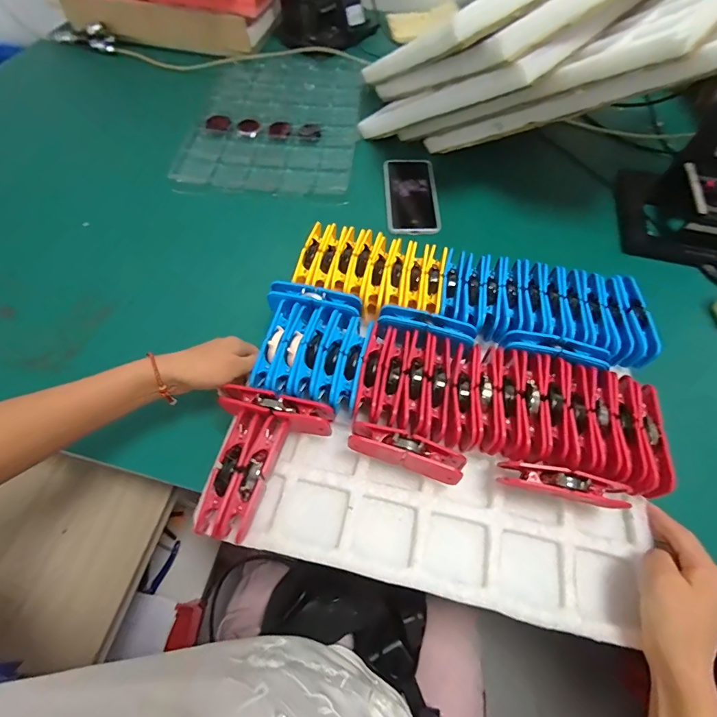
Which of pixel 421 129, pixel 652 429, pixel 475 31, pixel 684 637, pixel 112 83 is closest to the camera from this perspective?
pixel 684 637

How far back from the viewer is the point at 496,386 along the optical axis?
39.0cm

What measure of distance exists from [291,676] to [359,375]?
0.258 m

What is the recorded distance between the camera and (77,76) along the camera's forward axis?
879mm

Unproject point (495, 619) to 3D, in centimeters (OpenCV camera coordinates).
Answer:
(36.7, 69.9, 103.4)

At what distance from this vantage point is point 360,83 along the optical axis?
0.789 metres

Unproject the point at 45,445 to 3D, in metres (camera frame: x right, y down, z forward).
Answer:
(-0.253, 0.070, 0.311)

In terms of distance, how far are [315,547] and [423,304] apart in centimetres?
27.9

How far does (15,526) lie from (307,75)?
36.64 inches

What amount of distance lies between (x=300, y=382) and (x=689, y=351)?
57.3cm

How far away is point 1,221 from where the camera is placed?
900 mm

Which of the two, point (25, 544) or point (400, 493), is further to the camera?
point (25, 544)

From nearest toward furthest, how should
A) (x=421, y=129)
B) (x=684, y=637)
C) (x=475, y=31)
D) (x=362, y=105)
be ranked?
1. (x=684, y=637)
2. (x=475, y=31)
3. (x=421, y=129)
4. (x=362, y=105)

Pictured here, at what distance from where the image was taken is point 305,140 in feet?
2.339

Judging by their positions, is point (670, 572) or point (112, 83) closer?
point (670, 572)

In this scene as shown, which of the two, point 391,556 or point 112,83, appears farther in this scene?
point 112,83

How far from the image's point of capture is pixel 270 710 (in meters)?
0.245

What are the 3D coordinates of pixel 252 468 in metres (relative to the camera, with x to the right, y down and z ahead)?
(-0.096, 0.099, 0.348)

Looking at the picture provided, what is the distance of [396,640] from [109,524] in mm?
383

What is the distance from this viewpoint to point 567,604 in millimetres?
342

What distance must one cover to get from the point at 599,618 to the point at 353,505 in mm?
232

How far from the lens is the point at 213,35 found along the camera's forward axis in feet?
2.654

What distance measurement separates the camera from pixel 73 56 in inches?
33.44
